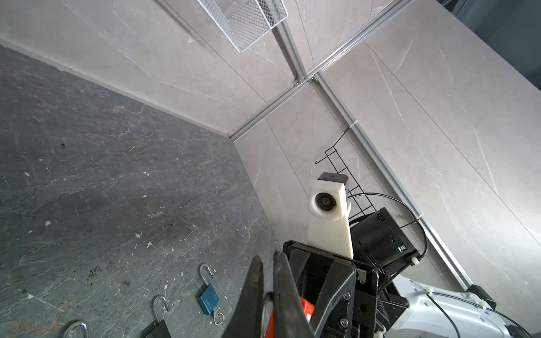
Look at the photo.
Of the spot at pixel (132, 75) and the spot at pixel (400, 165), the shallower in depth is the spot at pixel (132, 75).
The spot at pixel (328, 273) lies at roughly 171 mm from the camera.
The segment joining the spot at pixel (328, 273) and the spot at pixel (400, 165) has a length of 649 mm.
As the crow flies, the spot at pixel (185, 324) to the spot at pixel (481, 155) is 891 mm.
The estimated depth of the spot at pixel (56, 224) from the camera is 250 mm.
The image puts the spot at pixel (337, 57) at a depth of 790 mm.
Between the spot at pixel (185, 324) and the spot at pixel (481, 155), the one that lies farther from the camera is the spot at pixel (481, 155).
